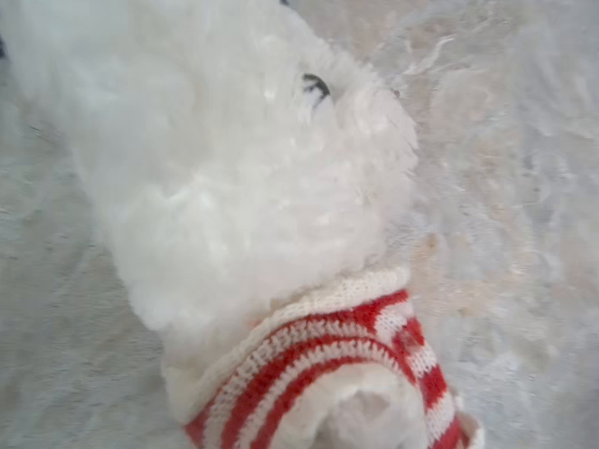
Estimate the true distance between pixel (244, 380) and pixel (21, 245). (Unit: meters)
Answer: Roughly 0.264 metres
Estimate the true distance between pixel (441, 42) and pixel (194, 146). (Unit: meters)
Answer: Roughly 0.399 metres
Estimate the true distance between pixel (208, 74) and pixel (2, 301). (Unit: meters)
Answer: Roughly 0.246 metres
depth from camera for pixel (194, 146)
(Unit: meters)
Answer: Roughly 0.117 metres
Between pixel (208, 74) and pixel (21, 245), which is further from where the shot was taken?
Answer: Pixel (21, 245)
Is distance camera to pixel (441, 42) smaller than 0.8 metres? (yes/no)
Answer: Yes
